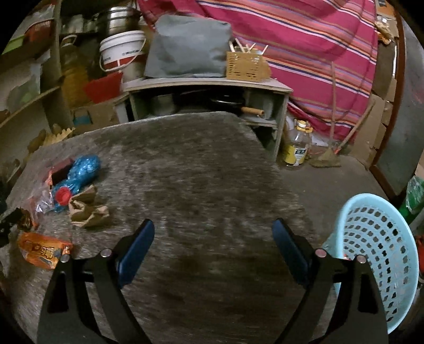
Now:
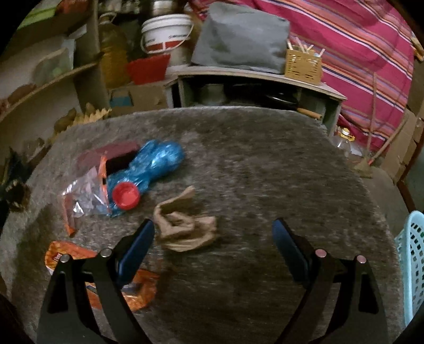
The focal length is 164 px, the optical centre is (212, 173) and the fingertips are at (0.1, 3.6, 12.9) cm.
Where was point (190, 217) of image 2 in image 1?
[84, 204]
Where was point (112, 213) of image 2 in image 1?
[57, 210]
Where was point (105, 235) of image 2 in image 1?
[53, 225]
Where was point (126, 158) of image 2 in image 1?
[65, 171]
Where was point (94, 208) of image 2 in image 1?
[48, 207]
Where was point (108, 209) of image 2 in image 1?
[55, 207]
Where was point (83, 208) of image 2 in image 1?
[42, 208]
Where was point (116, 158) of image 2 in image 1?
[59, 172]
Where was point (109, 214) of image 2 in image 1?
[55, 210]
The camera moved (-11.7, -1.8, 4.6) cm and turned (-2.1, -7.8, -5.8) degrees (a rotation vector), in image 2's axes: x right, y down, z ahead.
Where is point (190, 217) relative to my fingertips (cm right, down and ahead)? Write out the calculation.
In image 1: (84, 204)
Lens distortion: too large to triangulate
Depth by eye ≈ 12.1 cm
Right of the camera ≈ -1.7 cm
Down from the camera ≈ 3.4 cm
From the fingertips = (right, down, depth) - fingertips = (-1.7, 3.4, 12.1) - (0.1, 3.6, 12.9) = (-1.8, -0.2, -0.8) cm
Between the fingers? yes
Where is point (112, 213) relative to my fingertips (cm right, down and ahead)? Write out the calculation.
In image 1: (57, 210)
Lens distortion: too large to triangulate
Depth by eye ≈ 15.6 cm
Right of the camera ≈ -11.4 cm
Down from the camera ≈ 4.5 cm
From the fingertips = (right, down, depth) - fingertips = (-11.4, 4.5, 15.6) - (0.1, 3.6, 12.9) = (-11.5, 0.9, 2.7) cm
Between the fingers? no
